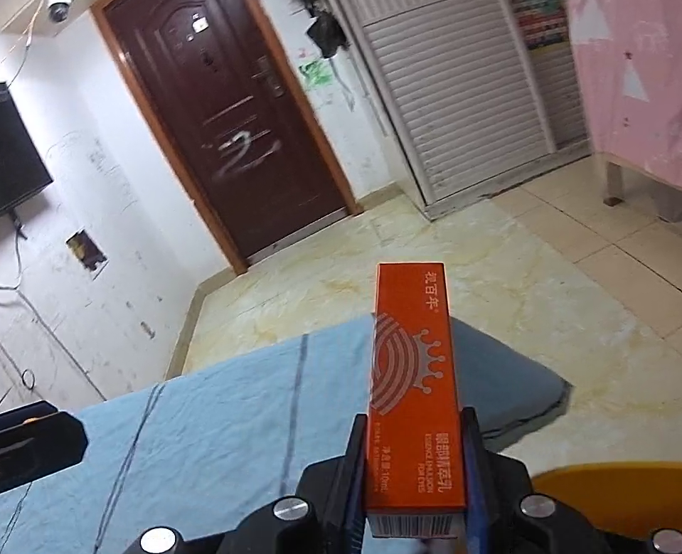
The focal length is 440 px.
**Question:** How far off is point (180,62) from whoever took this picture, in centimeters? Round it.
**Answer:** around 224 centimeters

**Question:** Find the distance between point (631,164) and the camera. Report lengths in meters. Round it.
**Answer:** around 1.28 meters

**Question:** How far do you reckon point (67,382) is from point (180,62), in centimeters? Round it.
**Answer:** around 185 centimeters

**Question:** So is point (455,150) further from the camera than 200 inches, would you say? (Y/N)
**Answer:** N

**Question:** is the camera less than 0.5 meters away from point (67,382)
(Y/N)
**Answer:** N

